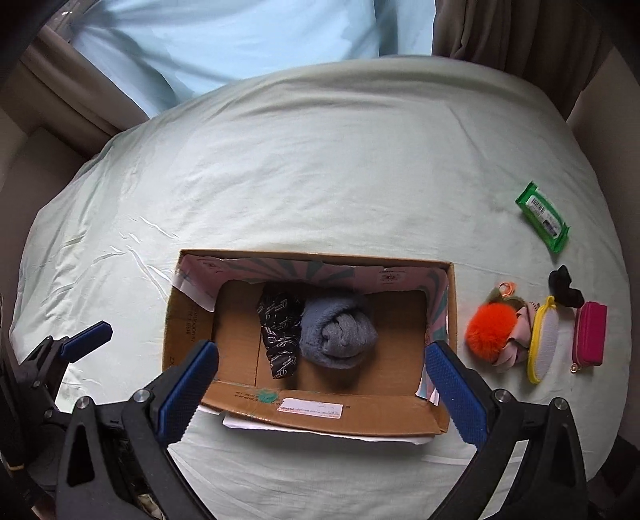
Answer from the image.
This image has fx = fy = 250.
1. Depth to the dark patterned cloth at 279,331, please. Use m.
0.281
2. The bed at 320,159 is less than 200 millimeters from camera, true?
no
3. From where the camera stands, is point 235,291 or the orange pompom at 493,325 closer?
orange pompom at 493,325
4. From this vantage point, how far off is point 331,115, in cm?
40.0
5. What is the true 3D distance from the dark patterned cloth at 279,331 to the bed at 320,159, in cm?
27.5
